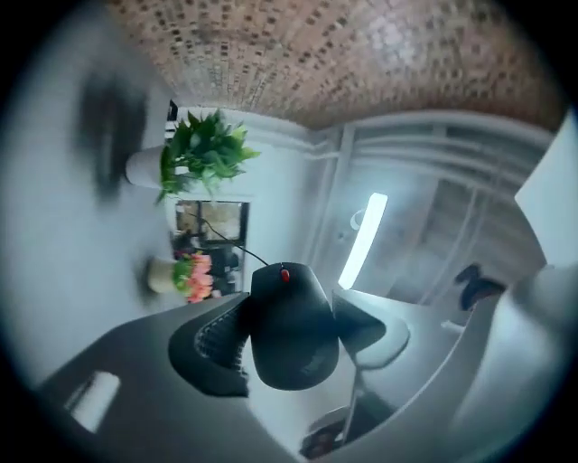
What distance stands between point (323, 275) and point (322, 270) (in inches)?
4.06

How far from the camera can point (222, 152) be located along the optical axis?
0.759 ft

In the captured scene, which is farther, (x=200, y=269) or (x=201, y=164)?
(x=200, y=269)

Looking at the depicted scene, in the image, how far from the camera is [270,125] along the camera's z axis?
74.24 inches

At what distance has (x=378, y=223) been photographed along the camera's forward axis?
1314 mm

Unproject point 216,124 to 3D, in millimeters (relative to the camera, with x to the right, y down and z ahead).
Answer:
(-139, -198, 201)

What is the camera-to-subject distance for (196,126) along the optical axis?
0.195 m

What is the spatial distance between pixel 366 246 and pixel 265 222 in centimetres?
178.4

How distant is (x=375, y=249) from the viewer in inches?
75.43

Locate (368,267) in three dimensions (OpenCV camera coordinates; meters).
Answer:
(1.277, 0.619, 2.009)

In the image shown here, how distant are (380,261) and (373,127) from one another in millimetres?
1939

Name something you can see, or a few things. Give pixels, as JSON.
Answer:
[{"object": "black computer mouse", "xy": [291, 329]}]

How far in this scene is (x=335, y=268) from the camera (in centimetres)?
258.5

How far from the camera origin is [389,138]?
1.203 meters

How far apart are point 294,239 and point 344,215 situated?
3.827 feet

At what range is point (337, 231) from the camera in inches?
103.81

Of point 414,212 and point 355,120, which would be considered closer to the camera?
point 414,212

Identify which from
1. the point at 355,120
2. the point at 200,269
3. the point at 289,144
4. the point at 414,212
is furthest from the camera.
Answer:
the point at 289,144
